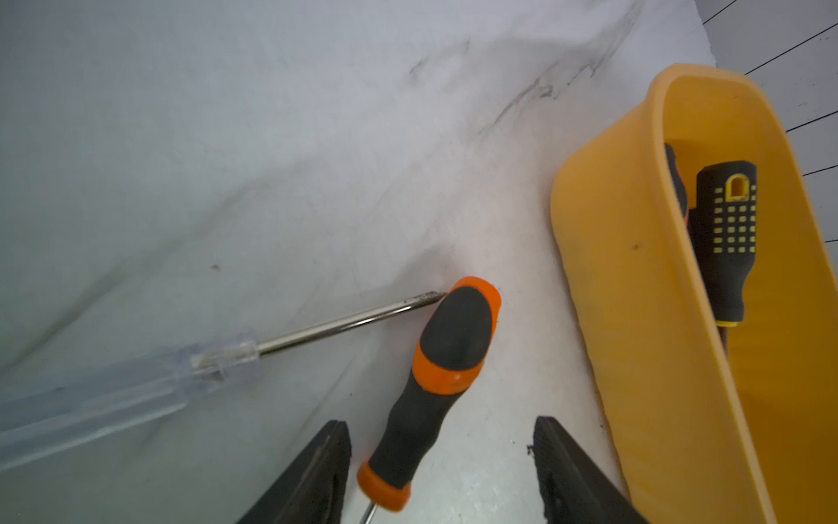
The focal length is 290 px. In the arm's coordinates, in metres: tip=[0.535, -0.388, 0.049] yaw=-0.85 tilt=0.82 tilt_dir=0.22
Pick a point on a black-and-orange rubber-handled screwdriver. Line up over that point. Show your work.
Black-and-orange rubber-handled screwdriver: pixel (435, 377)
Going straight down, the gripper lands at: (429, 428)
Offset right in the image ≈ 0.000 m
Offset up in the image ≈ 0.016 m
Image right, in the arm's axes = (cos(yaw), sin(yaw)) = (cos(-0.85), sin(-0.85)) = (0.660, -0.751)
Image up, in the arm's axes = (-sin(yaw), cos(yaw)) = (0.751, 0.660)
Move = offset right × image right + offset up × image up = 0.000 × (0.660, -0.751) + 0.016 × (0.751, 0.660) = (0.012, 0.011) m
Target = tip + move = (0.535, -0.388) + (0.012, 0.011) = (0.547, -0.377) m
Length of the move = √(0.012² + 0.011²) = 0.016 m
Lined up before the move (within 0.02 m)? 0.016 < 0.02, so yes
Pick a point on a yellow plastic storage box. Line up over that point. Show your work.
Yellow plastic storage box: pixel (612, 272)
Going straight down, the gripper lands at: (429, 428)
Offset right in the image ≈ 0.083 m
Offset up in the image ≈ 0.054 m
Image right, in the arm's axes = (cos(yaw), sin(yaw)) = (cos(-0.85), sin(-0.85)) = (0.660, -0.751)
Image up, in the arm's axes = (-sin(yaw), cos(yaw)) = (0.751, 0.660)
Move = offset right × image right + offset up × image up = 0.083 × (0.660, -0.751) + 0.054 × (0.751, 0.660) = (0.095, -0.027) m
Target = tip + move = (0.535, -0.388) + (0.095, -0.027) = (0.630, -0.415) m
Length of the move = √(0.095² + (-0.027)²) = 0.099 m
Lined up before the move (within 0.02 m)? 0.099 ≥ 0.02, so no
